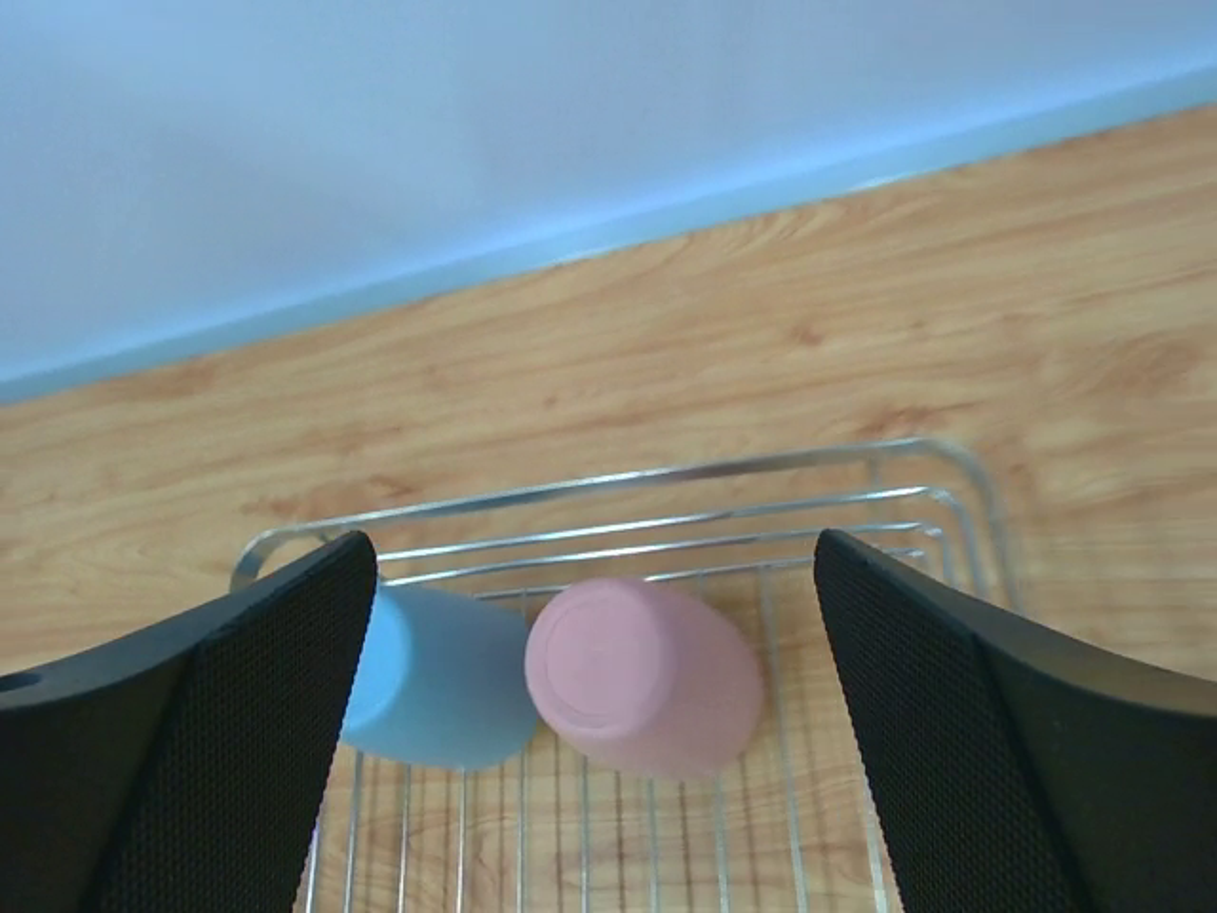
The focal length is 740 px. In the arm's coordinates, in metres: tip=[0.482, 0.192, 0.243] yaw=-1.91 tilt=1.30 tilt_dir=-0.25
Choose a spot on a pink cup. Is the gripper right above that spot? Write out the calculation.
Pink cup: pixel (639, 674)
Where the gripper would land: (700, 640)
Gap right in the image ≈ -0.017 m
Gap up in the image ≈ -0.011 m
Image right, in the arm's axes = (cos(yaw), sin(yaw)) = (cos(-1.91), sin(-1.91)) = (-0.333, -0.943)
Image up, in the arm's axes = (-sin(yaw), cos(yaw)) = (0.943, -0.333)
Move = gap right × image right + gap up × image up = -0.017 × (-0.333, -0.943) + (-0.011) × (0.943, -0.333) = (-0.005, 0.020) m
Goal = tip + move = (0.482, 0.192) + (-0.005, 0.020) = (0.477, 0.212) m
Distance to move = √((-0.005)² + 0.020²) = 0.021 m
Lined up (within 0.02 m)? 0.021 ≥ 0.02, so no
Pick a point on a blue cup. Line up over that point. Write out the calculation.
Blue cup: pixel (442, 699)
Where the gripper would land: (700, 640)
Gap right in the image ≈ -0.100 m
Gap up in the image ≈ -0.014 m
Image right, in the arm's axes = (cos(yaw), sin(yaw)) = (cos(-1.91), sin(-1.91)) = (-0.333, -0.943)
Image up, in the arm's axes = (-sin(yaw), cos(yaw)) = (0.943, -0.333)
Move = gap right × image right + gap up × image up = -0.100 × (-0.333, -0.943) + (-0.014) × (0.943, -0.333) = (0.020, 0.099) m
Goal = tip + move = (0.482, 0.192) + (0.020, 0.099) = (0.502, 0.291) m
Distance to move = √(0.020² + 0.099²) = 0.101 m
Already lined up (within 0.02 m)? 0.101 ≥ 0.02, so no
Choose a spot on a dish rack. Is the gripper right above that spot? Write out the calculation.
Dish rack: pixel (542, 832)
Where the gripper would land: (700, 640)
Gap right in the image ≈ -0.105 m
Gap up in the image ≈ -0.064 m
Image right, in the arm's axes = (cos(yaw), sin(yaw)) = (cos(-1.91), sin(-1.91)) = (-0.333, -0.943)
Image up, in the arm's axes = (-sin(yaw), cos(yaw)) = (0.943, -0.333)
Move = gap right × image right + gap up × image up = -0.105 × (-0.333, -0.943) + (-0.064) × (0.943, -0.333) = (-0.025, 0.120) m
Goal = tip + move = (0.482, 0.192) + (-0.025, 0.120) = (0.457, 0.312) m
Distance to move = √((-0.025)² + 0.120²) = 0.123 m
Lined up (within 0.02 m)? 0.123 ≥ 0.02, so no
